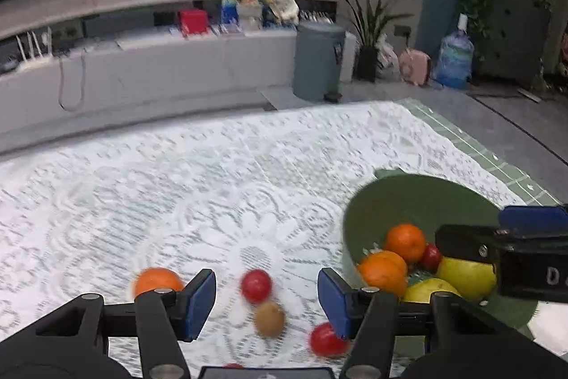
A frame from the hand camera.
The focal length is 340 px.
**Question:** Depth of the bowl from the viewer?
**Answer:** 33.1cm.

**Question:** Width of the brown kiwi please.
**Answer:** 2.6cm.

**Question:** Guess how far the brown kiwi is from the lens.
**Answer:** 26.3cm.

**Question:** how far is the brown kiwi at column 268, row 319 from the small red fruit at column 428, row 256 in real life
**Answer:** 18.1cm.

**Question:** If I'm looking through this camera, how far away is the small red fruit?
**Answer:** 31.8cm.

